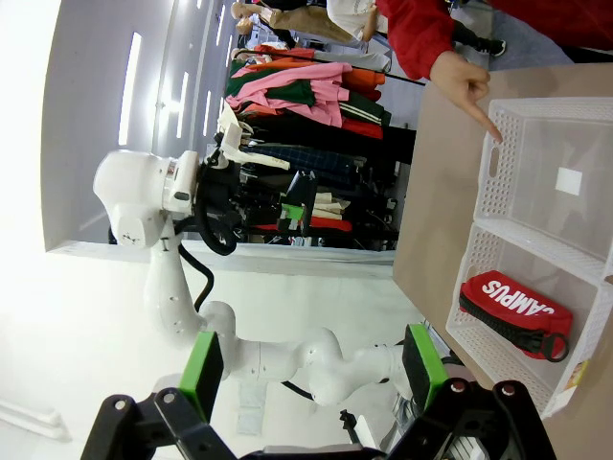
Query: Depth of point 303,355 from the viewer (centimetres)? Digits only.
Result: 87.9
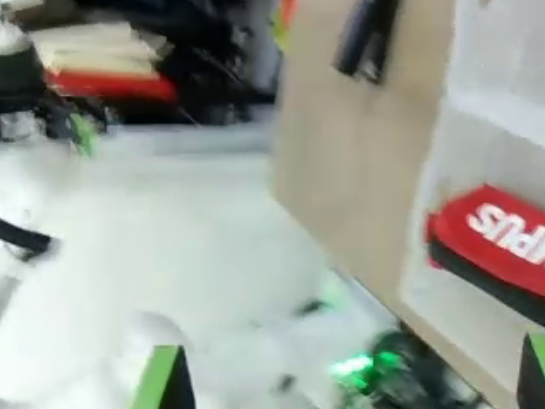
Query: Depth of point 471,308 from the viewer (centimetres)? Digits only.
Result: 59.5
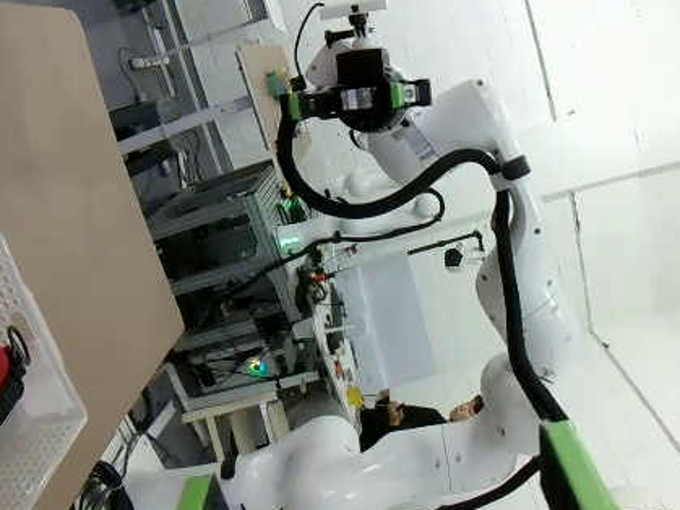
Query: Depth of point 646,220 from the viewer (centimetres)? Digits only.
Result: 393.6
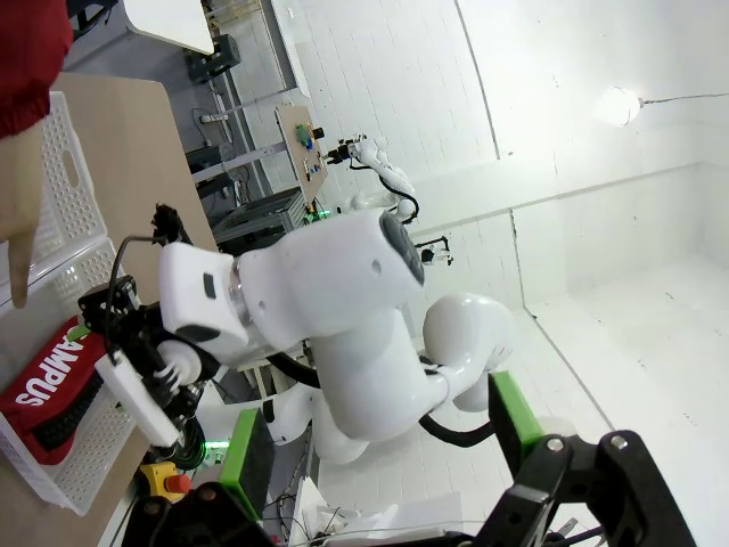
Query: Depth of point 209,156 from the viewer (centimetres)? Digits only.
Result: 227.2
